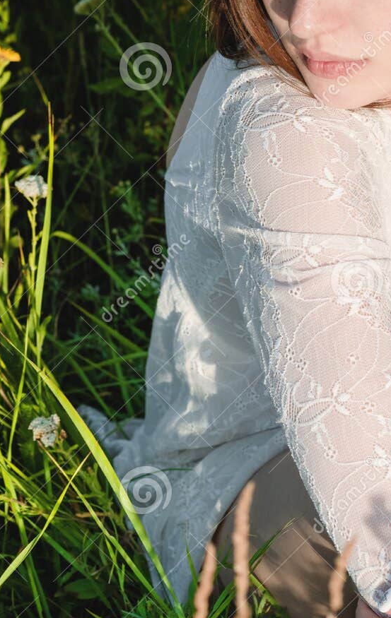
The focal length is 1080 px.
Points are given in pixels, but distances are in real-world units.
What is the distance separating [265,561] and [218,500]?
0.15 meters

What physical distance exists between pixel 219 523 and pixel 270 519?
0.46 ft

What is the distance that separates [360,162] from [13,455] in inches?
33.9

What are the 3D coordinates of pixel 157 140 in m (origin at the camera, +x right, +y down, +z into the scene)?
(-0.09, -0.41, 2.72)

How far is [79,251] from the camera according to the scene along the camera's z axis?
277 cm

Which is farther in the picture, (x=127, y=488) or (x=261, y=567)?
(x=127, y=488)

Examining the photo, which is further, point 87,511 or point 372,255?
point 87,511

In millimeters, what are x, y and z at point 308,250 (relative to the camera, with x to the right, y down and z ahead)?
(151, -78, 1455)

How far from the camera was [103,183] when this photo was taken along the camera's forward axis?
272 centimetres

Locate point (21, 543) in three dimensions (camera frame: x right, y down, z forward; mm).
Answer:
(-306, 413, 1898)

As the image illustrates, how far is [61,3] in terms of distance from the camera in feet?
9.97

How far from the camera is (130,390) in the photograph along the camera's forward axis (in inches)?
94.3

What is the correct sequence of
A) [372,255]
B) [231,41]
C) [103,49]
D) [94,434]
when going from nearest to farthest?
1. [372,255]
2. [231,41]
3. [94,434]
4. [103,49]

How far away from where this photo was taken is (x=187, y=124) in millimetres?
1957

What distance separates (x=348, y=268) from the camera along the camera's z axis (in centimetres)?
144

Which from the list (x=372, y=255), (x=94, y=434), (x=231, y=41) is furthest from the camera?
(x=94, y=434)

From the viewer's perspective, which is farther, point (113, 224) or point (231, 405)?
point (113, 224)

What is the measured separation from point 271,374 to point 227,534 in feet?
1.31

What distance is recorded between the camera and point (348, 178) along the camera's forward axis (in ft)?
5.03

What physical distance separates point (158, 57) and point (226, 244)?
113cm

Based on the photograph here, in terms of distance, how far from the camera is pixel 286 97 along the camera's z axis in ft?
5.27

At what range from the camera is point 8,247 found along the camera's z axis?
2276 mm

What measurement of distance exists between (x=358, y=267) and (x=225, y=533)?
56 centimetres
